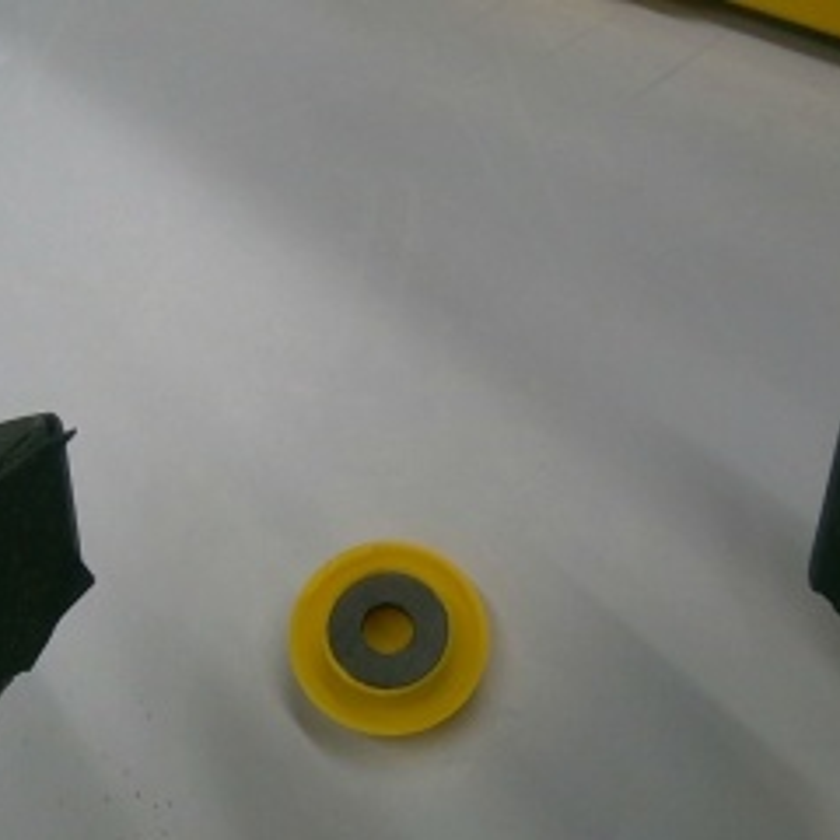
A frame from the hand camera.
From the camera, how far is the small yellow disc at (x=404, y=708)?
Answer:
107mm
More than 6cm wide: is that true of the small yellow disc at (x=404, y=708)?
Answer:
no
